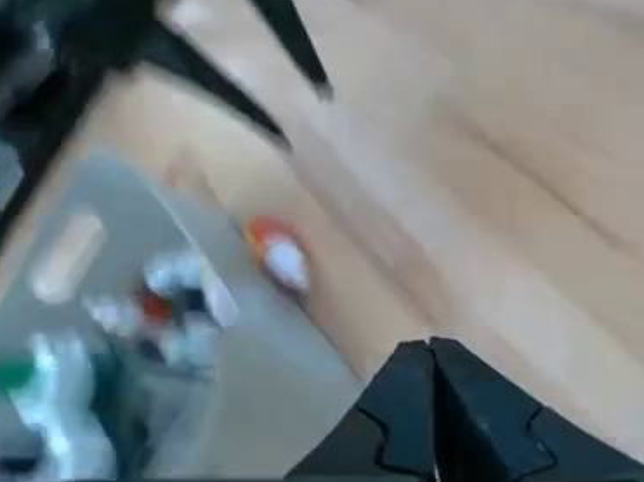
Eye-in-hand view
### Could you tell me how far apart pixel (x=7, y=0) and pixel (x=54, y=188) really are?
A) 18.5 cm
B) 39.4 cm
C) 4.1 cm
D) 8.7 cm
B) 39.4 cm

### What's the depth to pixel (x=473, y=162)?
A) 54.3 cm
B) 35.0 cm
C) 22.6 cm
D) 84.2 cm
C) 22.6 cm

### Find the distance between pixel (x=39, y=278) and pixel (x=323, y=448).
A) 13.8 cm
B) 29.3 cm
C) 62.1 cm
B) 29.3 cm

### Give the depth of pixel (x=473, y=108) relative to the camera.
A) 13.8 cm
B) 23.5 cm
B) 23.5 cm

### Please give distance of pixel (x=315, y=309) from pixel (x=473, y=162).
A) 6.2 cm
B) 9.8 cm
B) 9.8 cm

### Give me the depth of pixel (x=39, y=278).
A) 31.4 cm
B) 17.5 cm
A) 31.4 cm

### Pixel (x=54, y=188): less than 30 cm from camera?
A) Yes
B) No
B) No

